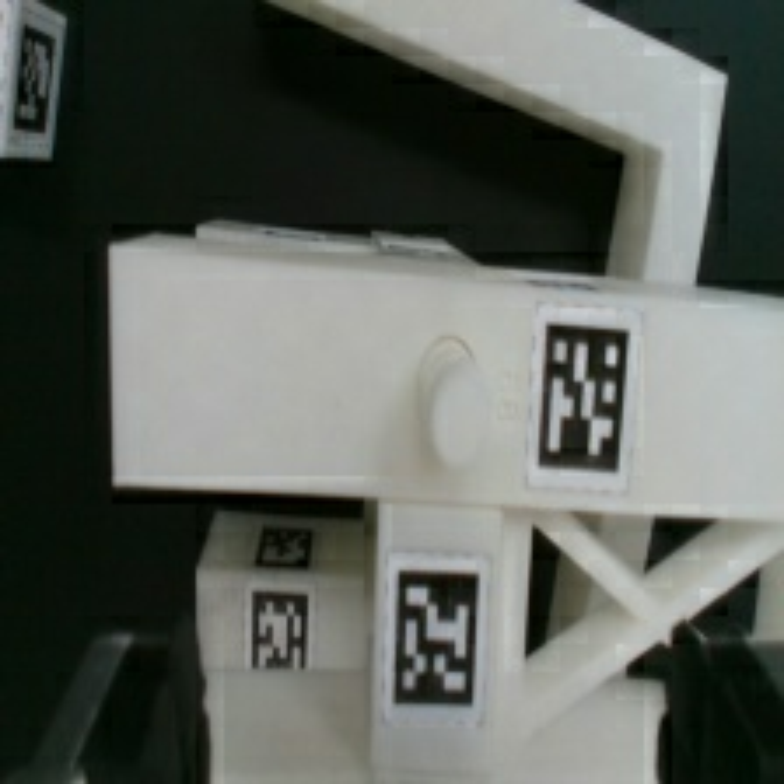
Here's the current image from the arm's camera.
Distance (the round knob at 456,397, the black-and-white square tag at 582,390) = 3.7 centimeters
the black-and-white square tag at 582,390 span across = 2.5 centimeters
the round knob at 456,397 measured width = 1.4 centimeters
